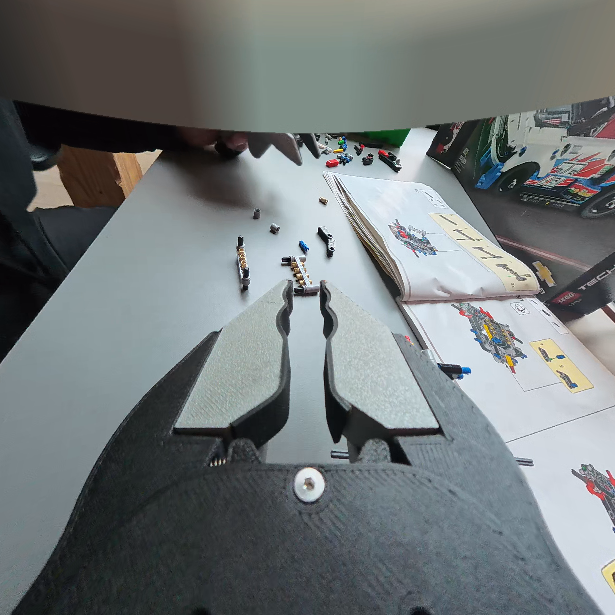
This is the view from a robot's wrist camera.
Depth of the point at [85, 530] from the viewer, in centimeters? Round it. 5 cm
Depth estimate for the point at [99, 353], please. In centimeters, please. Round it. 17 cm
Can you estimate how far the point at [429, 271] is from the point at [111, 328], in centimeters? Round it. 29 cm
Say how far the point at [99, 353] is from the point at [226, 340]. In centimeters, please. Round it. 13 cm
distance from the point at [466, 596] to the point at [85, 530], in centimeters? Round it. 6 cm
Say the depth of the point at [226, 340]. In centimeters, please. Round it. 9 cm
